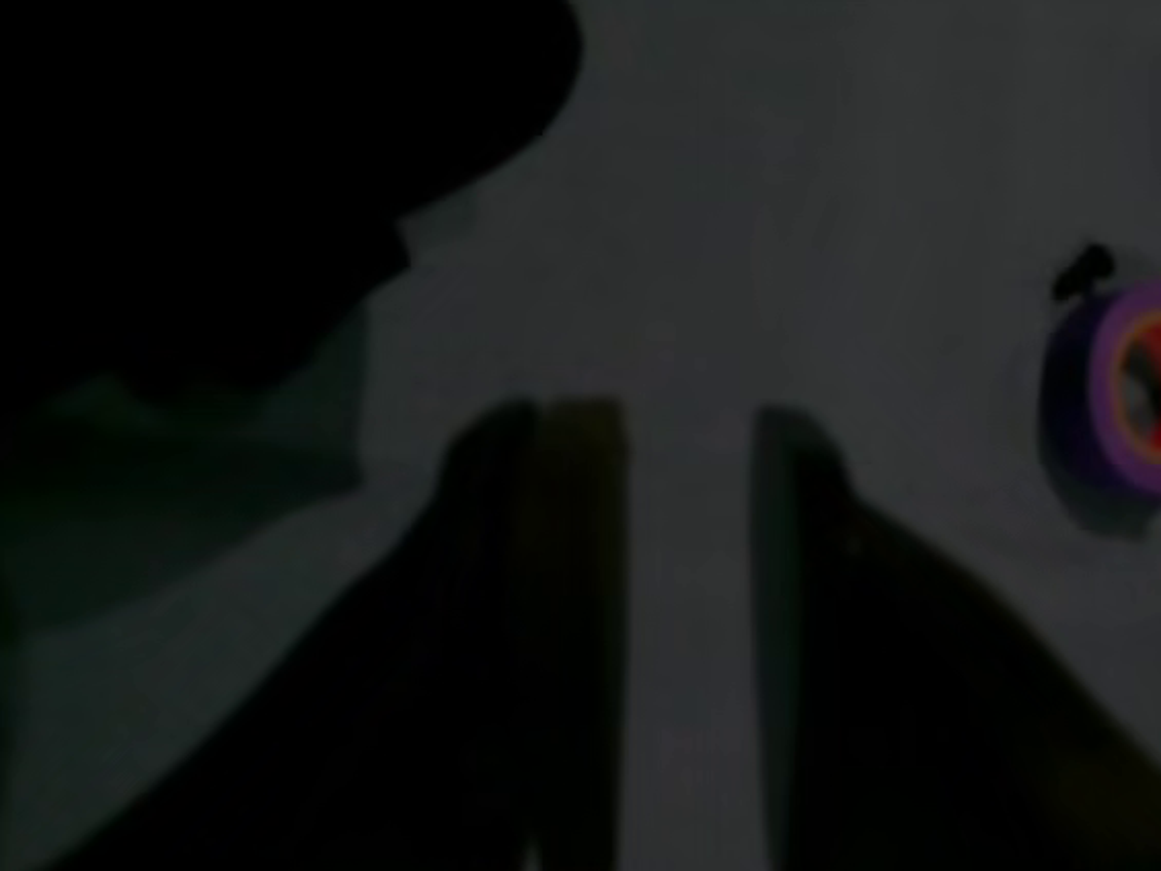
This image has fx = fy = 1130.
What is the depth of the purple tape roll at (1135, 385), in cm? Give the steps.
Actual span: about 4.9 cm
Opposite edges: (1139, 284), (1139, 494)
Apparent span = 494 - 284 = 210 px
Depth = focal length * actual span / apparent span = 1130 * 4.9 / 210 = 26.4 cm
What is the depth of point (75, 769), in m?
0.174
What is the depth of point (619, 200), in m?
0.215
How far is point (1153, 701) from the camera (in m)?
0.291
